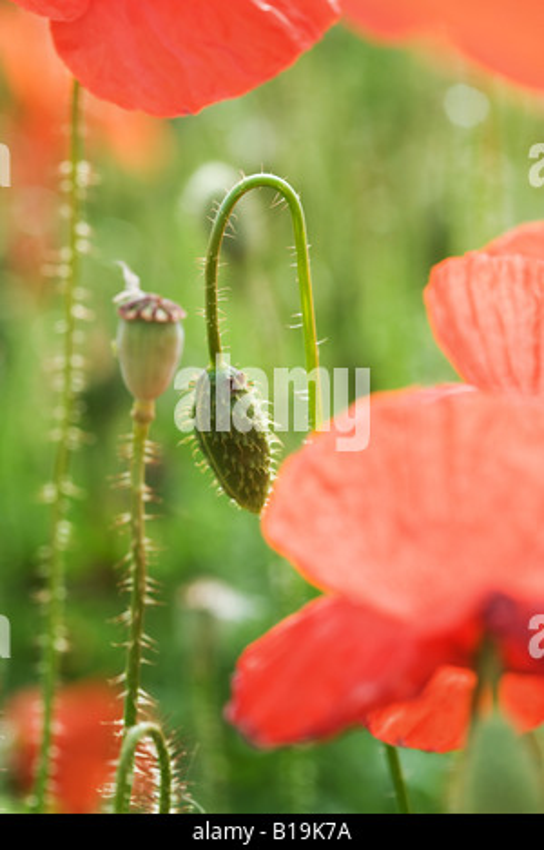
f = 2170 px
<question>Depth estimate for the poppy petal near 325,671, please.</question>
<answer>roughly 23.7 centimeters</answer>
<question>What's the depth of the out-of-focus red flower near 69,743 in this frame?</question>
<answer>roughly 48.7 centimeters</answer>
